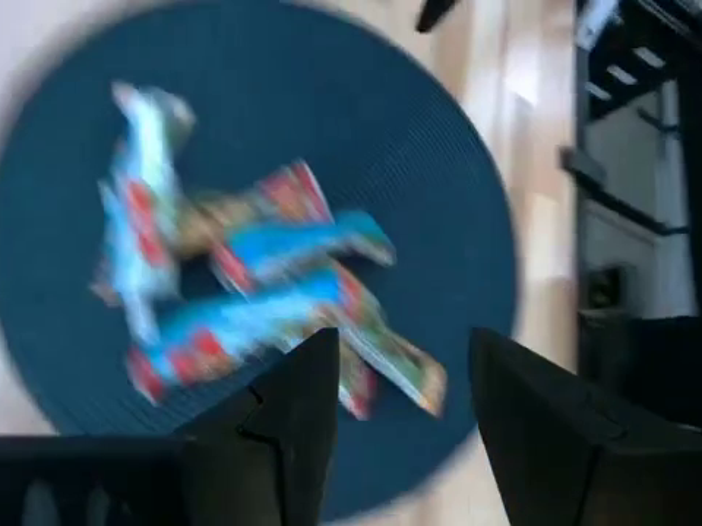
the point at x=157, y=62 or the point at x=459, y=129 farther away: The point at x=459, y=129
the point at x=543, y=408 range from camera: 0.070 m
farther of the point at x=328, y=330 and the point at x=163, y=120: The point at x=163, y=120
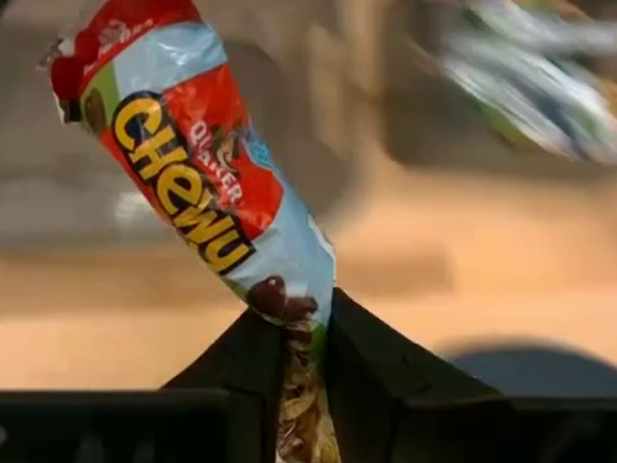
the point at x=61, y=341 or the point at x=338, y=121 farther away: The point at x=338, y=121
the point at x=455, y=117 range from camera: 0.299 m
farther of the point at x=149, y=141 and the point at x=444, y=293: The point at x=444, y=293
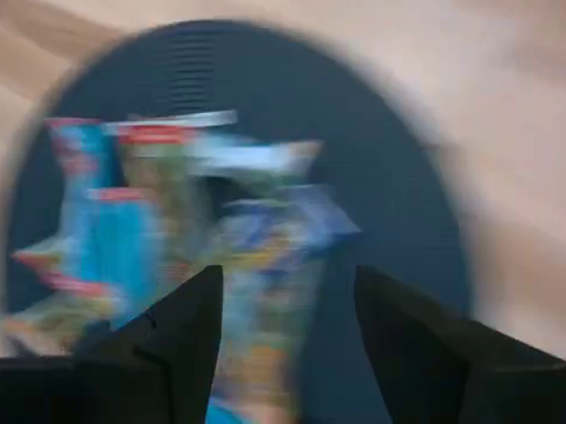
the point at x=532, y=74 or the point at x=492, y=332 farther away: The point at x=532, y=74
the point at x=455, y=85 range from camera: 0.213 m
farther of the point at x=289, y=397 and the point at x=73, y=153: The point at x=73, y=153
